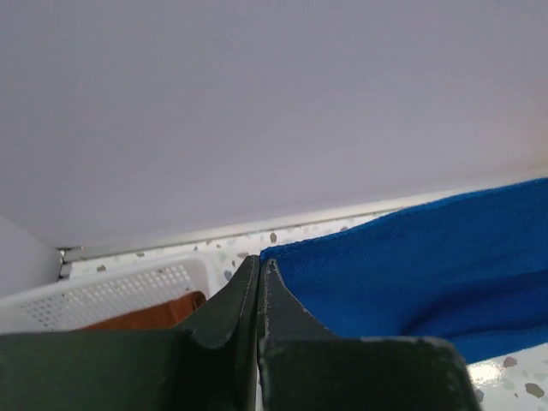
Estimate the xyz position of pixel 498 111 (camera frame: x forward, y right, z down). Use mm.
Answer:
(481, 319, -141)

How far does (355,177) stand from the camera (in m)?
0.573

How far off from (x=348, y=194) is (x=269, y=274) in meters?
0.514

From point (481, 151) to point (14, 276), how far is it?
0.815 m

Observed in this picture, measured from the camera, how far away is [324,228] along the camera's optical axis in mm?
599

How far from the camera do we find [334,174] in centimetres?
56.0

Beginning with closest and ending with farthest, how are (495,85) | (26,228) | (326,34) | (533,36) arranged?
(326,34) → (533,36) → (495,85) → (26,228)

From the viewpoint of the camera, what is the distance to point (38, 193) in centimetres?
51.7

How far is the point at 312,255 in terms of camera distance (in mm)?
151

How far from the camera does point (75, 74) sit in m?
0.364

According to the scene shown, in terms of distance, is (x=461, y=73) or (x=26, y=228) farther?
(x=26, y=228)

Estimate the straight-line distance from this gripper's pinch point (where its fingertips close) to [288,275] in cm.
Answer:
1.4

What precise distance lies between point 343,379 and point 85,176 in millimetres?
559

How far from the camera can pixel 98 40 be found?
1.103 feet

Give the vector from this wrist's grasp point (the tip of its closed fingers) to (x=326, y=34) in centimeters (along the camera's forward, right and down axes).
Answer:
(20.9, 5.9, -21.2)

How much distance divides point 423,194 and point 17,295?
2.223 feet

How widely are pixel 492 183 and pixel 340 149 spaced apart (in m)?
0.321

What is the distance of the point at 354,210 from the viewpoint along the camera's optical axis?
0.614 m

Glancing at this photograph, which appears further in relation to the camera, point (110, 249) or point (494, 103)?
point (110, 249)

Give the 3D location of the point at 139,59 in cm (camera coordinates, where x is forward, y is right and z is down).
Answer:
(35.8, -15.2, -16.1)

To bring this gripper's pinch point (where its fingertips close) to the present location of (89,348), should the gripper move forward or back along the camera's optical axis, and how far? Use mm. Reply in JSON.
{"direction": "back", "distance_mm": 116}

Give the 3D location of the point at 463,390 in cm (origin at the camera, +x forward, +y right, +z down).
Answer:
(3.0, 1.7, 1.7)

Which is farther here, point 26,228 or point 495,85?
point 26,228

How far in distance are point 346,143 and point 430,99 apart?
4.97 inches

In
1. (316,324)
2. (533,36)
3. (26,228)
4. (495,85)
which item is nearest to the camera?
(316,324)

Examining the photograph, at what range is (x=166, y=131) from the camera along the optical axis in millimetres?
444

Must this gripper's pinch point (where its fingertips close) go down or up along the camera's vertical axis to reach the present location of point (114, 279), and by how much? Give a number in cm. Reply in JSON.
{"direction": "down", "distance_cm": 7.9}
